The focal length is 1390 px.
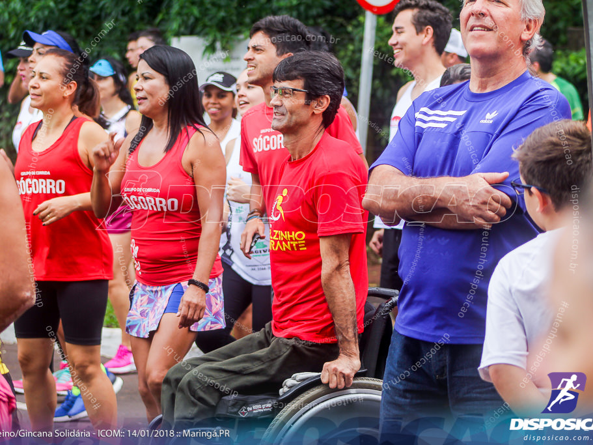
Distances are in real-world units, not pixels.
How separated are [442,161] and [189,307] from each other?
2.25 metres

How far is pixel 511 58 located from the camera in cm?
451

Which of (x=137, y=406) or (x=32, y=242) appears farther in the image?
(x=137, y=406)

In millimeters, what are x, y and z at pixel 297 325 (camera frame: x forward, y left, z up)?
(5590, -3, -414)

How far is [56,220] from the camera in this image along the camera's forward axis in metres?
7.20

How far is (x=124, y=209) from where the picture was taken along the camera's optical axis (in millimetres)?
10513

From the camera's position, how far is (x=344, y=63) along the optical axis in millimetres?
15912

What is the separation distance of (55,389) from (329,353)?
2270 millimetres

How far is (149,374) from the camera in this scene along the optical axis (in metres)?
6.43

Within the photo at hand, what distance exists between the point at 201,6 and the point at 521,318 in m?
13.1

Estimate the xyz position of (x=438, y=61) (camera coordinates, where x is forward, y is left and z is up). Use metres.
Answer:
(9.11, -0.93, 1.06)

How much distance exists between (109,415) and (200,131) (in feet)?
5.11

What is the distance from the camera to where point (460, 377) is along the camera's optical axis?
428 centimetres

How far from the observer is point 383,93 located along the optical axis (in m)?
16.0

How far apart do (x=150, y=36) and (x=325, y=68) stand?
748 cm

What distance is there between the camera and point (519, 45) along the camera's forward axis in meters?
4.57

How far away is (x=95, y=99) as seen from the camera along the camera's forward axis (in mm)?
8216

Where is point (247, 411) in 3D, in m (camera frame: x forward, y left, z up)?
(5.25, 0.18, -0.71)

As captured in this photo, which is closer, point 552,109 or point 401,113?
point 552,109

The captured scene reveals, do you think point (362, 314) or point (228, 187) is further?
point (228, 187)

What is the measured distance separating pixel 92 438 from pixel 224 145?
4.09 m

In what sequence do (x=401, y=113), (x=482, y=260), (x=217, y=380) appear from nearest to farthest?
(x=482, y=260) < (x=217, y=380) < (x=401, y=113)

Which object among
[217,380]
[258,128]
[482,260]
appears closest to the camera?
[482,260]
